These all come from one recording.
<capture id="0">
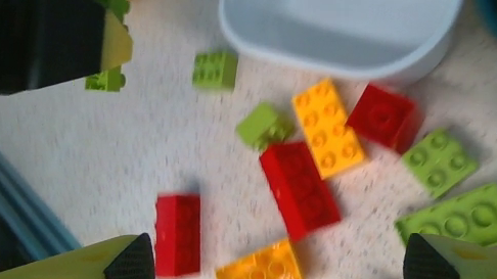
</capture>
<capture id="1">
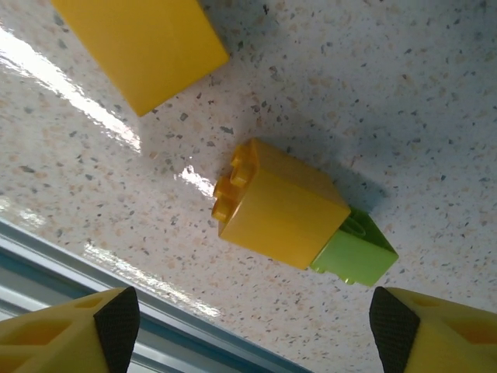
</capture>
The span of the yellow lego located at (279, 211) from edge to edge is 5.0 cm.
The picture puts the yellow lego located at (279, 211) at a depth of 10.7 cm.
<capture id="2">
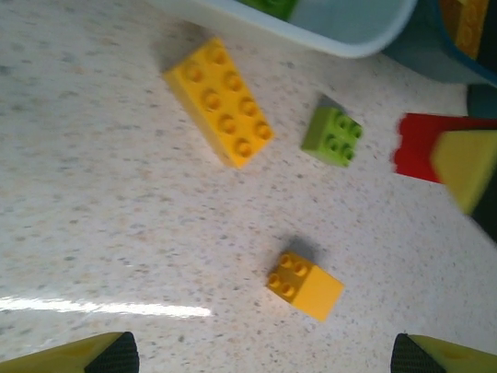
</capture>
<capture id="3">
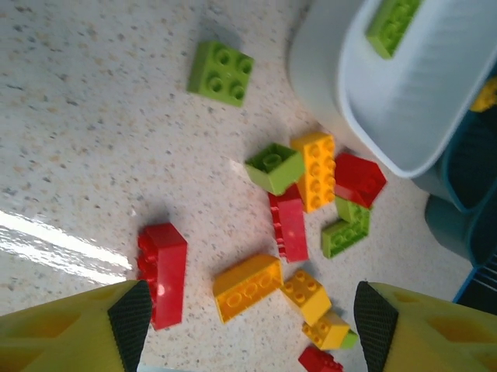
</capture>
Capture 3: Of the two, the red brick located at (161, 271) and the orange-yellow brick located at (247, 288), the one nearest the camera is the red brick.
